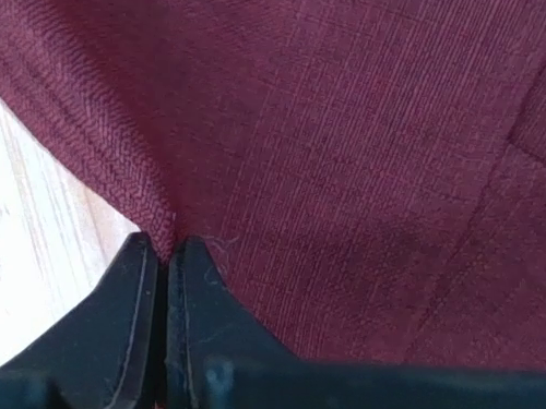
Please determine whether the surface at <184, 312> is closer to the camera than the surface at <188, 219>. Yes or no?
Yes.
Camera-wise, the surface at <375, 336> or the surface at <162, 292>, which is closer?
For the surface at <375, 336> versus the surface at <162, 292>, closer to the camera is the surface at <162, 292>.
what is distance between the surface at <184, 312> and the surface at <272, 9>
Going straight from the surface at <184, 312> to the surface at <272, 9> covers 9.6 cm.
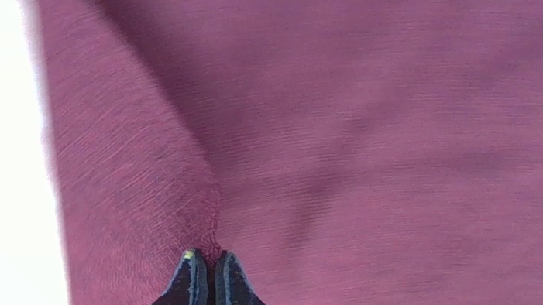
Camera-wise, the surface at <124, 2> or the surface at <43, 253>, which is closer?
For the surface at <124, 2> versus the surface at <43, 253>, closer to the camera is the surface at <124, 2>.
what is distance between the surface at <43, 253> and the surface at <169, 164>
Going straight from the surface at <43, 253> to the surface at <169, 164> covers 7.2 cm.
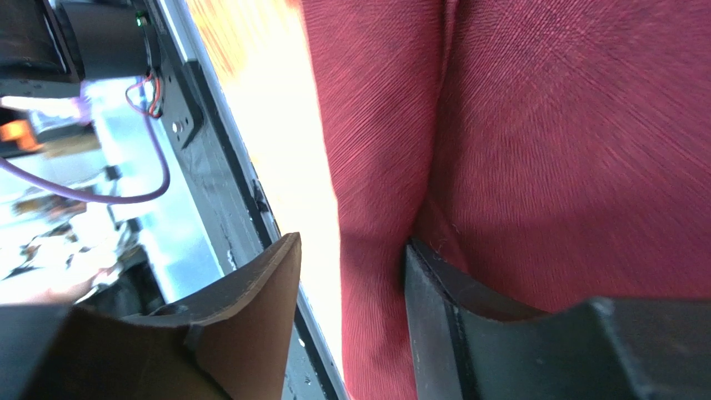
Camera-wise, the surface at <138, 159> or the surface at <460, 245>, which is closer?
For the surface at <138, 159> versus the surface at <460, 245>, closer to the camera is the surface at <460, 245>.
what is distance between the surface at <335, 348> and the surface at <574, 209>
Going straight from the surface at <335, 348> to the surface at <574, 209> covers 20.5 cm.
